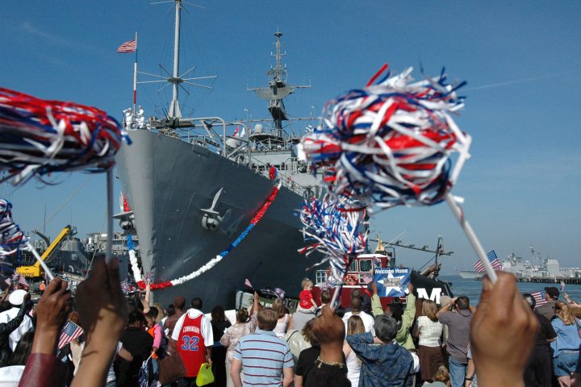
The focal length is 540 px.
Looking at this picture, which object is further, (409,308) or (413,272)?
(413,272)

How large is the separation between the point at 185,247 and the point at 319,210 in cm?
1087

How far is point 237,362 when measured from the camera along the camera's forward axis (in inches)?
191

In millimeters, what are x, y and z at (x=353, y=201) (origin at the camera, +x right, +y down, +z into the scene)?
(300, 40, 2551)

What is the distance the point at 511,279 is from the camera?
170 centimetres

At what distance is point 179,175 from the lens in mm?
15000

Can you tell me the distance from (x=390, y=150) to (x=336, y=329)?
8.39 ft

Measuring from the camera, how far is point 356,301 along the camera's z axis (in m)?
6.59

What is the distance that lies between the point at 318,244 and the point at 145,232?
10.6 m

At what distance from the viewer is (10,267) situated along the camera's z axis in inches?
169

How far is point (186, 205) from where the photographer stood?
1530 centimetres

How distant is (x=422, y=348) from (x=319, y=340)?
11.3 ft

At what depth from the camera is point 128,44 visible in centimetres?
1645

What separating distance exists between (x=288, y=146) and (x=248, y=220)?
37.2 ft

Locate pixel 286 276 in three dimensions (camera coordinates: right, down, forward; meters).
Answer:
(-0.17, 3.27, 21.08)

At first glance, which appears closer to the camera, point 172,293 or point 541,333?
point 541,333

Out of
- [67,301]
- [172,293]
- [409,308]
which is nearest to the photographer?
[67,301]

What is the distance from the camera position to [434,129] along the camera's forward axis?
1767mm

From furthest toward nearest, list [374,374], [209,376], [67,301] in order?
[209,376], [374,374], [67,301]

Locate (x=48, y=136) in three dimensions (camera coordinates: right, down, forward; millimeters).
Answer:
(-788, -185, 1755)

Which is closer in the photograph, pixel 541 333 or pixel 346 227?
pixel 346 227

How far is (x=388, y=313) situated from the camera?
779 centimetres

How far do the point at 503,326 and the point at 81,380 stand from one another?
141cm
